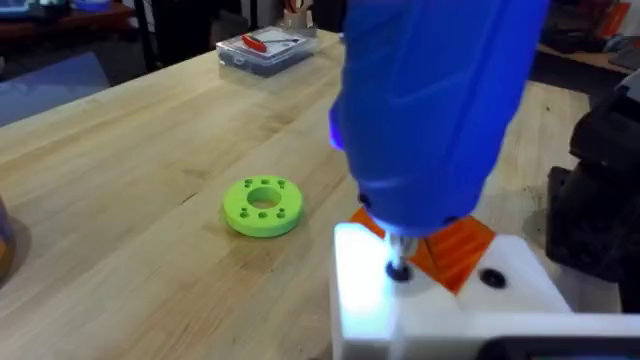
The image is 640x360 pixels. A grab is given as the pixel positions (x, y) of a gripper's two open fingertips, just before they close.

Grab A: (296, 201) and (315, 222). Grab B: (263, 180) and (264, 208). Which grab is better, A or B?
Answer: B

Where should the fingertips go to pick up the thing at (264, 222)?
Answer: [[259, 252], [266, 206]]

